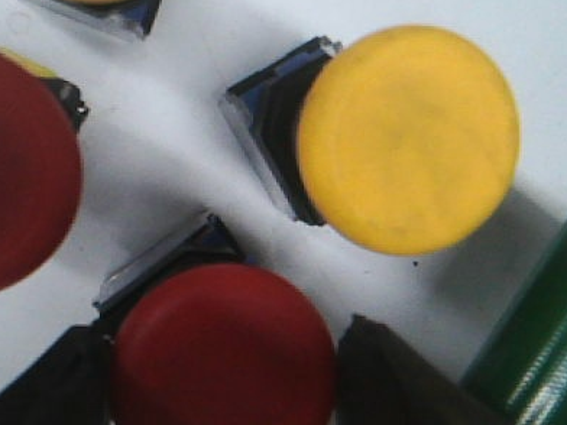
**I need to know: is pixel (360, 59) nearer the camera than pixel (45, 373) is? Yes or no?**
No

**From the viewpoint of this shot, is the red button at (223, 375) under 2 inches away? Yes or no?**
No

**Could you tell me how far apart the red button at (223, 375) and pixel (18, 354) really are? Give it in inches.**
Approx. 3.6 inches

**Judge whether pixel (152, 162) lies more than 3.3 inches away from the camera. Yes or no?**
Yes

**If I drew a straight line from pixel (45, 373) to pixel (360, 59), how long would it be? Give it in inches.**
Approx. 2.7 inches

**How far is pixel (227, 344) from where the picture was taken? Give it in inches.**
Approx. 4.5 inches

**From where this photo was taken, how far away is pixel (478, 200)? Give it in inches.**
Approx. 4.9 inches

**Range to pixel (216, 99)? Give it in inches.**
Approx. 7.4 inches

